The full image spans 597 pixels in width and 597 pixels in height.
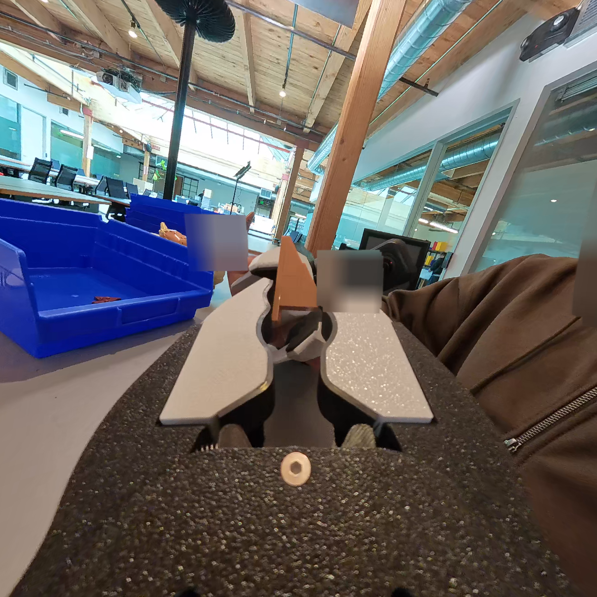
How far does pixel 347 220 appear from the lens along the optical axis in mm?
4993

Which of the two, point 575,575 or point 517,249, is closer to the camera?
point 575,575

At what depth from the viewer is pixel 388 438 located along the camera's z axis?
0.201 feet

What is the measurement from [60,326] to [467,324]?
47.1 cm

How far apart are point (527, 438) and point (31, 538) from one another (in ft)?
1.173

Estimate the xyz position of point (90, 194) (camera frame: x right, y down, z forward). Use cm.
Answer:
(-398.2, -199.5, 480.5)

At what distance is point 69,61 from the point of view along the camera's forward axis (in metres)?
4.476

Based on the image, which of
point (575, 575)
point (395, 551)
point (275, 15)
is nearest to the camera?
point (395, 551)

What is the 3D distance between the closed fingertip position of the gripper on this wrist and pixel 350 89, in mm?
2068

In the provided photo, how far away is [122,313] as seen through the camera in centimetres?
26.8

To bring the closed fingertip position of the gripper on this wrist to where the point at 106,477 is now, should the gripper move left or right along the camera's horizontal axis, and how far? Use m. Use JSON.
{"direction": "left", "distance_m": 0.039}

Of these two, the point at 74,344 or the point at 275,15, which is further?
the point at 275,15

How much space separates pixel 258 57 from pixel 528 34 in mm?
3550

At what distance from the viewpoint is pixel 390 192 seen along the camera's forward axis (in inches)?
161.70

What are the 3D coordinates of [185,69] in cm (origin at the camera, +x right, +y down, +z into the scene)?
(-57.7, -116.4, 127.5)

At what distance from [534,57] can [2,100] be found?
8227 mm

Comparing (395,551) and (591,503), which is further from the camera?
(591,503)

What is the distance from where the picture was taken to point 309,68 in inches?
152.30

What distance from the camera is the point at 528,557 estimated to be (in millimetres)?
42

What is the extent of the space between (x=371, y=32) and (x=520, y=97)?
1.332m

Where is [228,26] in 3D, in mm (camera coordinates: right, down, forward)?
(-360, -1389, 1280)

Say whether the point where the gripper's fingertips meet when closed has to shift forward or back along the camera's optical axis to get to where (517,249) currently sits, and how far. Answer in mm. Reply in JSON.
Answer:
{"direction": "forward", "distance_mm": 1710}

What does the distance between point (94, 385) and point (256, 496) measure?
0.809 feet

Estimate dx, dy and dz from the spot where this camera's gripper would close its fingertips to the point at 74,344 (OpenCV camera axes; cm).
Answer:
(-22.2, 5.5, 10.5)

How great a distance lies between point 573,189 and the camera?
1609mm

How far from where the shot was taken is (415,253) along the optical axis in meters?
0.919

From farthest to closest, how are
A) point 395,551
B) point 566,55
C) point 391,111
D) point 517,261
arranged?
point 391,111
point 566,55
point 517,261
point 395,551
